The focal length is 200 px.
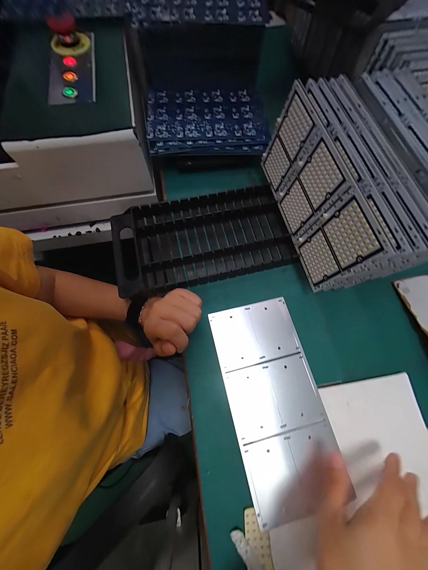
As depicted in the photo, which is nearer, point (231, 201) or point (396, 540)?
point (396, 540)

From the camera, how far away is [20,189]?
0.313 meters

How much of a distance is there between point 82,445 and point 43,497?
0.132 feet

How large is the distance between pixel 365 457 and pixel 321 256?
251 millimetres

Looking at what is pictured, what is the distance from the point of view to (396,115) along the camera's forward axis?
0.246 metres

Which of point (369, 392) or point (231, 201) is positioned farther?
point (231, 201)

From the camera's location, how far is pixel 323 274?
261mm

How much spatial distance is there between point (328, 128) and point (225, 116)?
203 mm

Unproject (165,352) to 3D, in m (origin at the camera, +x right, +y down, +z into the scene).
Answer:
(-0.054, 0.074, 0.223)

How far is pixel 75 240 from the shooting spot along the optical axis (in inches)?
17.25

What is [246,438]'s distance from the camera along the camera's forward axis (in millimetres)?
243

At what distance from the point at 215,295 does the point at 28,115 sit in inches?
20.90

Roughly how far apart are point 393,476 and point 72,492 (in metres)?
0.318

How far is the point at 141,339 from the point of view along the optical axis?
1.645 ft

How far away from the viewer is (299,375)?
0.882 ft

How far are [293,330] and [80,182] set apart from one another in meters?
0.399

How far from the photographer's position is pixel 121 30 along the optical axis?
1.113 ft

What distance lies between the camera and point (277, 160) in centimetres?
31.3

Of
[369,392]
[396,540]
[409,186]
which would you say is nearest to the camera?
[396,540]

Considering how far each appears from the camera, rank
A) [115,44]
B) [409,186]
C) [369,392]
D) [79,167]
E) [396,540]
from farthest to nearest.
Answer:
[115,44]
[79,167]
[369,392]
[409,186]
[396,540]

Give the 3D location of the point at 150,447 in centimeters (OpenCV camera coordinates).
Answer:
(-13.5, 34.2, 42.7)

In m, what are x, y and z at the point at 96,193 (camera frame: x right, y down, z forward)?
(-0.202, -0.157, 0.349)

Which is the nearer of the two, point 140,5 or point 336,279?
point 336,279
